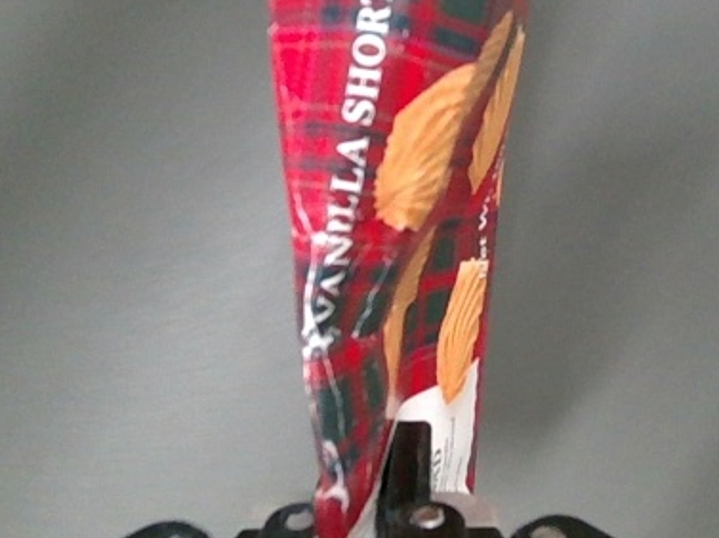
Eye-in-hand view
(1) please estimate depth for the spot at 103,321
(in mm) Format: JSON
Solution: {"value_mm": 312}
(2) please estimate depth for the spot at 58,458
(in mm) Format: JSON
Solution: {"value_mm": 321}
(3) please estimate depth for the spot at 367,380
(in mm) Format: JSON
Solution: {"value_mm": 118}
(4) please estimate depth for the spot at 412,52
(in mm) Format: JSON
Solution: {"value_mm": 102}
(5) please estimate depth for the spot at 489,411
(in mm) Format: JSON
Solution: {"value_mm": 310}
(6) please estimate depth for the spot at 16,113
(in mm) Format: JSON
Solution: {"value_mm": 303}
